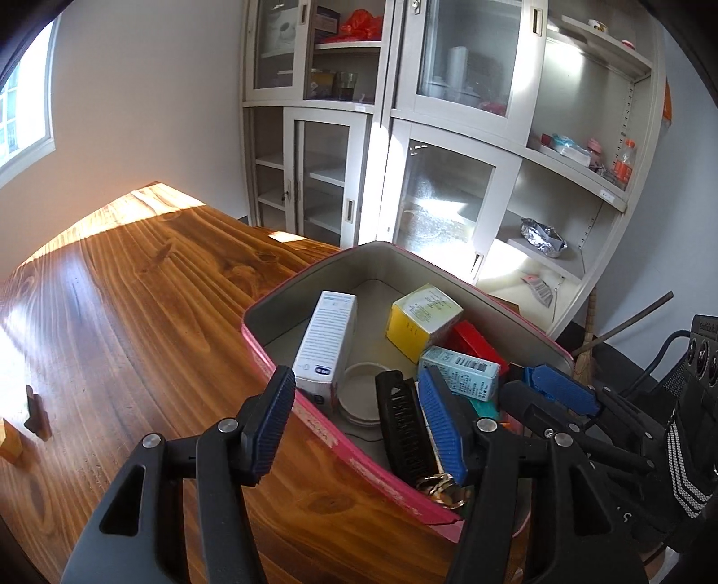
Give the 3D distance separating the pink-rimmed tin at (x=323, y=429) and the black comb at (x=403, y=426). 5.2 centimetres.
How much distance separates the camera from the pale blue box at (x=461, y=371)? 20.0 centimetres.
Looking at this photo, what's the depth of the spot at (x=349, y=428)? 19.0 centimetres.
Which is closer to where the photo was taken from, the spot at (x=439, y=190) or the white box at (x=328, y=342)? The white box at (x=328, y=342).
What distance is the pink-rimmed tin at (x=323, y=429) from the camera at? 15.7 centimetres.
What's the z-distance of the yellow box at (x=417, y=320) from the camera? 22.5 centimetres.
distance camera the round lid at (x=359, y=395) 19.9 centimetres.
